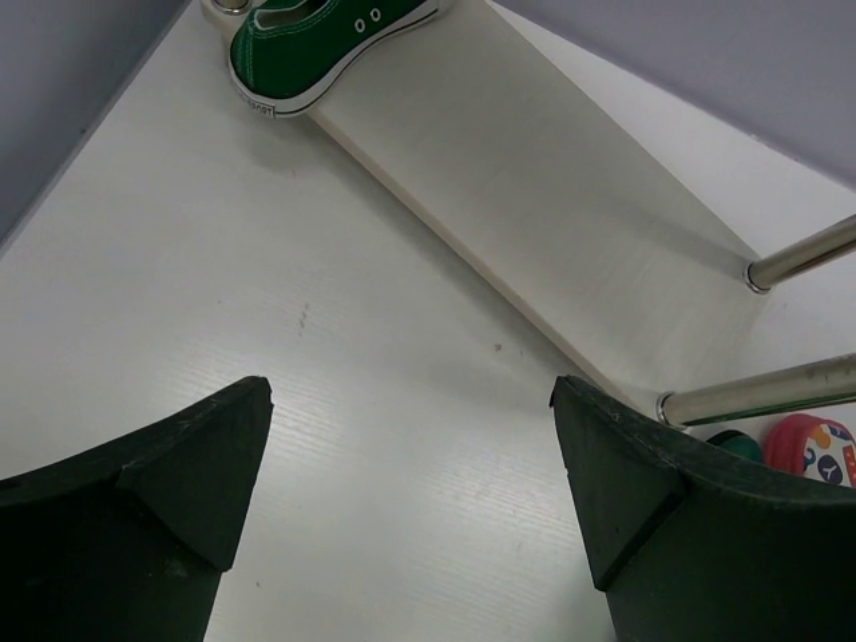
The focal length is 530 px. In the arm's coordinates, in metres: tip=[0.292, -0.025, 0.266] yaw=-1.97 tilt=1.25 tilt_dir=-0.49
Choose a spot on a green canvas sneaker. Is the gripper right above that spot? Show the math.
Green canvas sneaker: pixel (292, 46)
Going straight down, the gripper lands at: (334, 465)
Error right in the picture: about -0.052 m
Error up in the picture: about 0.255 m
Picture right, in the arm's axes = (cos(yaw), sin(yaw)) = (cos(-1.97), sin(-1.97)) = (-0.389, -0.921)
Picture up, in the arm's axes = (-sin(yaw), cos(yaw)) = (0.921, -0.389)
Move = error right * picture right + error up * picture up = -0.052 * (-0.389, -0.921) + 0.255 * (0.921, -0.389) = (0.255, -0.051) m
Target = tip + move = (0.292, -0.025) + (0.255, -0.051) = (0.547, -0.076) m
Length of the move = sqrt(0.255^2 + (-0.051)^2) = 0.260 m
Lined up (within 0.02 m)? 0.260 >= 0.02, so no
